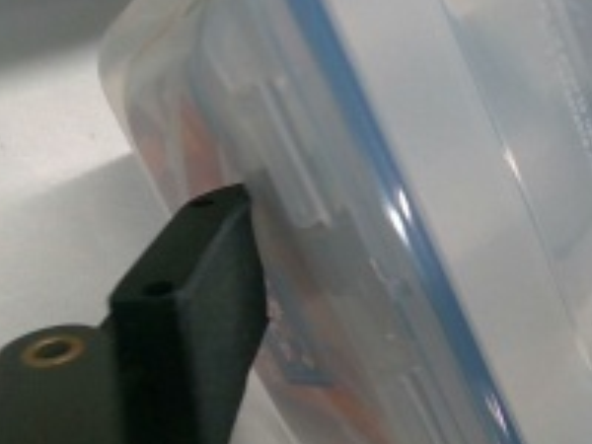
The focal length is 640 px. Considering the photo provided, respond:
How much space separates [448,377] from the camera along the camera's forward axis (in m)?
0.084

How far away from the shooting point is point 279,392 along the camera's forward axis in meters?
0.134

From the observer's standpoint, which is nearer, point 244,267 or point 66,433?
point 66,433

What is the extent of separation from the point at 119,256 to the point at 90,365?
8.1 cm

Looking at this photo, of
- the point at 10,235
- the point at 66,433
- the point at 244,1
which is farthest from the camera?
the point at 10,235

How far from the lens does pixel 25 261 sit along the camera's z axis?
143mm

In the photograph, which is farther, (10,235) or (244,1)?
(10,235)

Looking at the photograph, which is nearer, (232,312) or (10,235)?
(232,312)

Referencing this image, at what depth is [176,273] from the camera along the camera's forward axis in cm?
7.9

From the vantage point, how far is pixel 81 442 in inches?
2.42

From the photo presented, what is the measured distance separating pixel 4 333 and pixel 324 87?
0.089 m

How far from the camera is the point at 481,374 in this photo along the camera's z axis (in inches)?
3.29

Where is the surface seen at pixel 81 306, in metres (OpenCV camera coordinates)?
(-0.044, 0.018, 0.143)

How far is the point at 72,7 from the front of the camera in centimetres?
17.7

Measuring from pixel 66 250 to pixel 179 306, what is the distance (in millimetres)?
81

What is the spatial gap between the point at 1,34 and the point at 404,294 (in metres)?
0.128

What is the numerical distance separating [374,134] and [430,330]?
27 millimetres

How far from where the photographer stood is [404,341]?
3.42 inches

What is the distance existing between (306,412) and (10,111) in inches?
3.77

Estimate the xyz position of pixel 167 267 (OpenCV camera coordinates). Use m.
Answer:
(-0.015, 0.006, 0.081)

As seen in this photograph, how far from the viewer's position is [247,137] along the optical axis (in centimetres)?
9.2

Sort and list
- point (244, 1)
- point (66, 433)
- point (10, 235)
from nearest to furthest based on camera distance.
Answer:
point (66, 433), point (244, 1), point (10, 235)

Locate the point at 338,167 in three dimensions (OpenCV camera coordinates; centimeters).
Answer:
(0.6, -0.7, 8.4)
